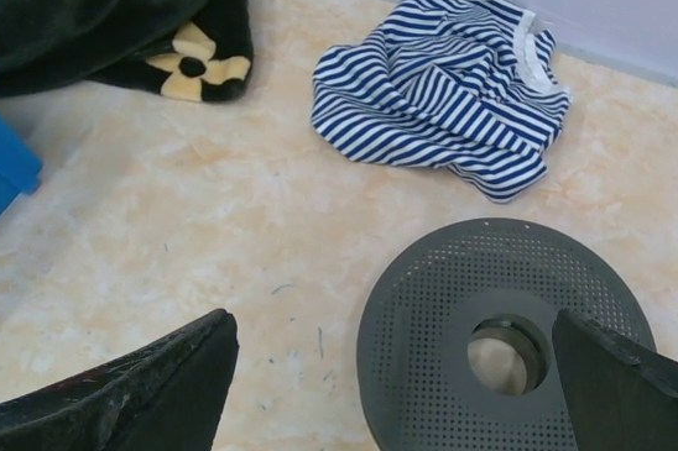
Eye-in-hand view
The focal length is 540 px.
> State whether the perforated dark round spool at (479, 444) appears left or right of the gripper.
Right.
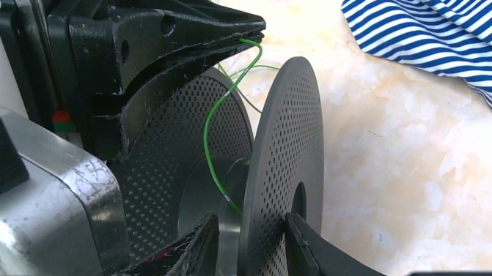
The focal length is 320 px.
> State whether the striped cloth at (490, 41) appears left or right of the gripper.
Right.
